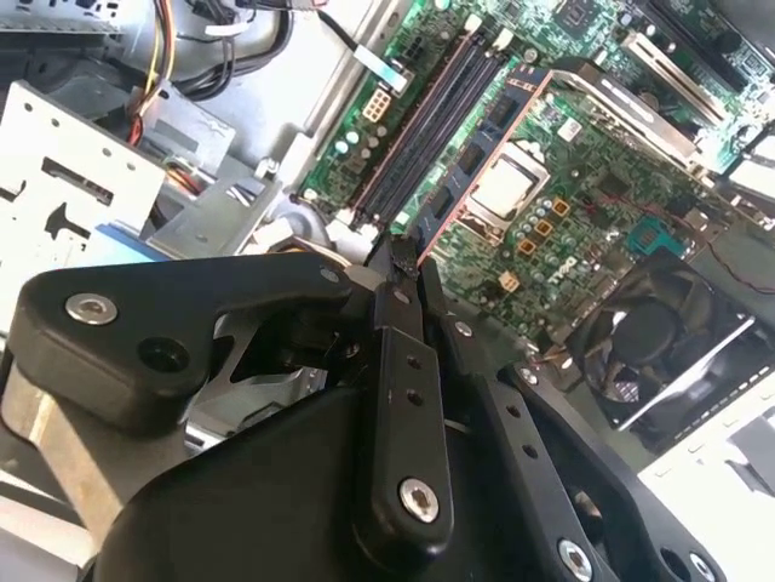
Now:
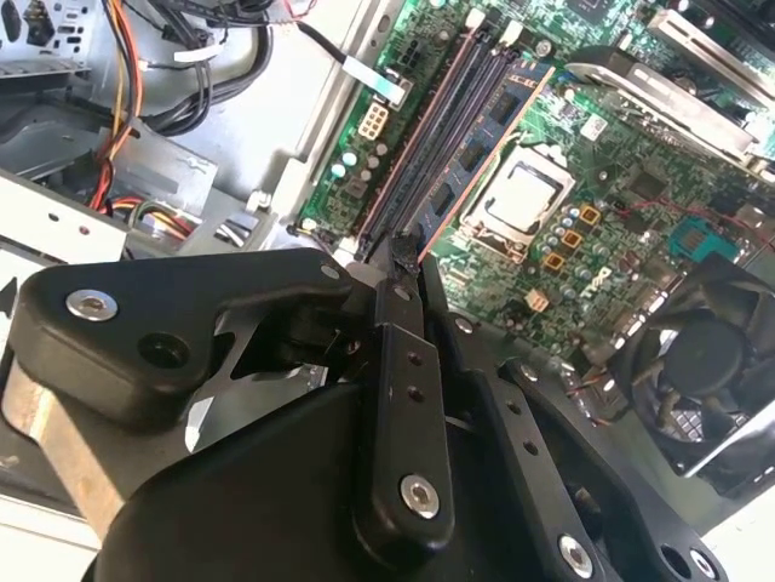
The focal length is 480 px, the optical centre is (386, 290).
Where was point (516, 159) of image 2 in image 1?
[500, 151]
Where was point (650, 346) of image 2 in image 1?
[603, 326]
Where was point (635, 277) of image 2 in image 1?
[596, 267]
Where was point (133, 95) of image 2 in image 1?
[166, 59]
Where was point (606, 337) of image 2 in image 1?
[568, 320]
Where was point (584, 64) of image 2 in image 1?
[561, 71]
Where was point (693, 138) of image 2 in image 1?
[647, 143]
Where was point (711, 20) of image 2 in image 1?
[673, 45]
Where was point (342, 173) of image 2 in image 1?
[344, 150]
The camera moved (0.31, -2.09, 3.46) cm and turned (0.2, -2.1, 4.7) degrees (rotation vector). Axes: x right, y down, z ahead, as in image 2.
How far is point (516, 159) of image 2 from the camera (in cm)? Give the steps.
Same point in image 1: (500, 151)
Lens distortion: small
With the camera's turn undone = (500, 151) rotated by (-0.2, 2.1, -4.7) degrees = (507, 142)
Disparity in y = 142 - 159 = -17 px
Pixels from centre = 142 - 290 = -148 px
Depth = (focal length × move down - pixels from centre × move ahead) / disparity = (480 × (-2.09) - (-148) × 3.46) / (-17) = (-1003.2 - (-512.08)) / (-17) = -491.12 / (-17) = 28.9 cm
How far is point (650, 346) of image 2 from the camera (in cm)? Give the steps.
Same point in image 1: (603, 326)
Lens distortion: small
With the camera's turn undone = (603, 326) rotated by (-0.2, 2.1, -4.7) degrees = (627, 309)
Disparity in y = 309 - 346 = -37 px
Pixels from centre = 309 - 290 = 19 px
Depth = (focal length × move down - pixels from centre × move ahead) / disparity = (480 × (-2.09) - 19 × 3.46) / (-37) = (-1003.2 - 65.74) / (-37) = -1068.94 / (-37) = 28.9 cm
